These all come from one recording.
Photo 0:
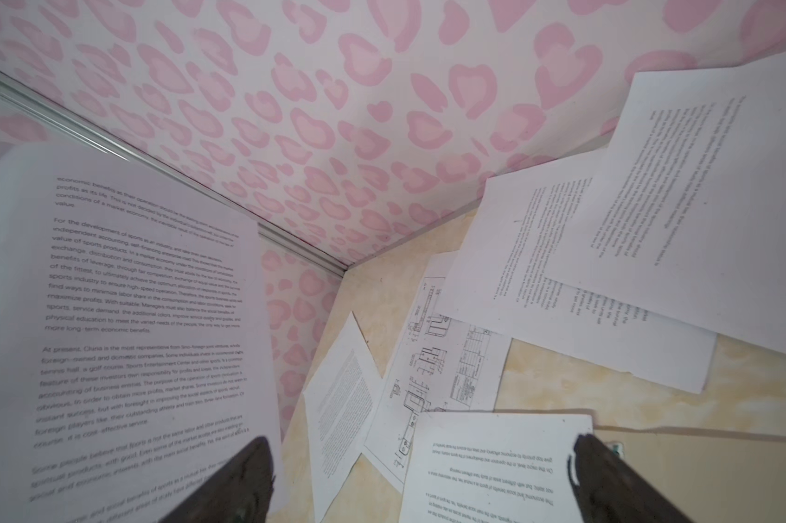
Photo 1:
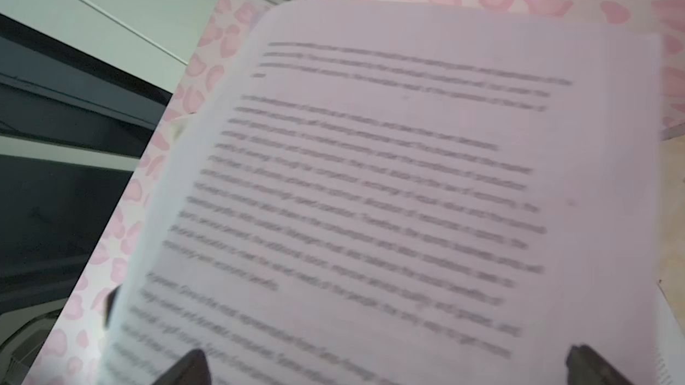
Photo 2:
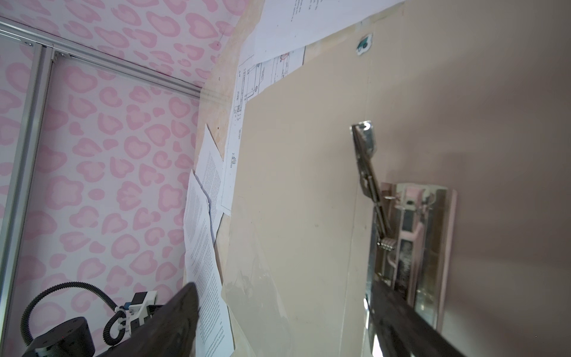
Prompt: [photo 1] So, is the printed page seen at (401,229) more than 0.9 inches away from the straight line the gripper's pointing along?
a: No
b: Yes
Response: a

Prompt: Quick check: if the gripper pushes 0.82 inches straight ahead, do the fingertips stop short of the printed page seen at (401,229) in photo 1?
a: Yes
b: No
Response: a

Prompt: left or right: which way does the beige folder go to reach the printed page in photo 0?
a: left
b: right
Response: a

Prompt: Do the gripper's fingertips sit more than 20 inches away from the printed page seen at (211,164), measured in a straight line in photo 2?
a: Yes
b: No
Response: b

